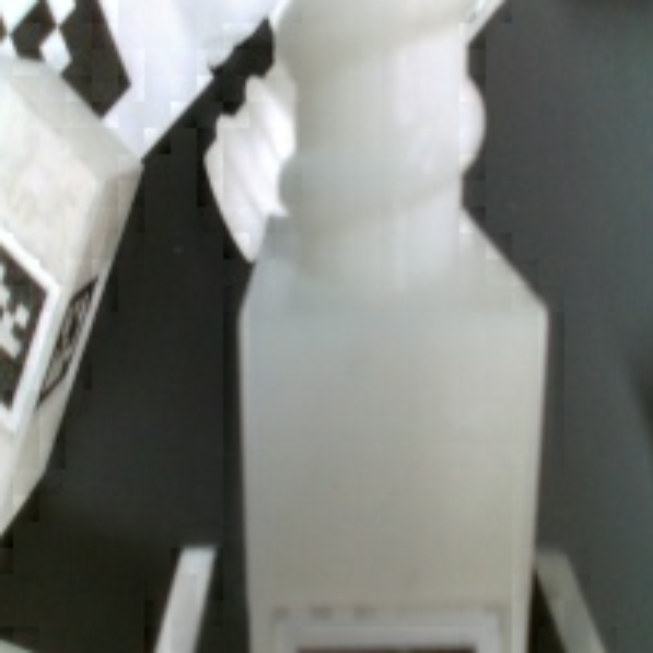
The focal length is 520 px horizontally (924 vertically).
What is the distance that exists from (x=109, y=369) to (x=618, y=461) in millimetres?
161

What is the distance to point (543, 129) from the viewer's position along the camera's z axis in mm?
154

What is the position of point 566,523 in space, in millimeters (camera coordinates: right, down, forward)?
(78, 36, 170)

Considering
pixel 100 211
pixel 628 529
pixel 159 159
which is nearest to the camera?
pixel 100 211

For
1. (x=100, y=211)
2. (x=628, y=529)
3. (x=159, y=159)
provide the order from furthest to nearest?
(x=628, y=529)
(x=159, y=159)
(x=100, y=211)

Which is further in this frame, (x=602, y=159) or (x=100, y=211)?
(x=602, y=159)

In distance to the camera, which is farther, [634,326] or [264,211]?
[634,326]

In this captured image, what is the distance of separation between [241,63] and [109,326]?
2.31 inches

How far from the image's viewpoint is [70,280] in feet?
0.409

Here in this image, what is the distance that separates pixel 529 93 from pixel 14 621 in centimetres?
18.4

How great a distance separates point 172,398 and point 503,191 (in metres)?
0.107

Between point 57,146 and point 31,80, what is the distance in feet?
0.052

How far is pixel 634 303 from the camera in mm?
162

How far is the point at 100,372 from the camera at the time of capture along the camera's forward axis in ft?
0.517

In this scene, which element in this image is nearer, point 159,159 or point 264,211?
point 264,211

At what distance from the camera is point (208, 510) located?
0.164 meters

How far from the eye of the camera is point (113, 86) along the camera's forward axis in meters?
0.147

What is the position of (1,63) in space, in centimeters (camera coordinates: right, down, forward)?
(-7.4, -3.4, 11.9)

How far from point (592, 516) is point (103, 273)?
0.158m

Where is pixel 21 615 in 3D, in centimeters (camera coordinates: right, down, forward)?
(-9.6, 5.1, 16.6)

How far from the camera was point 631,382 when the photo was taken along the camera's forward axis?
0.165 m

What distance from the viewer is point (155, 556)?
0.166 meters

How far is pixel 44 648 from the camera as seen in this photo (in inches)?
6.61
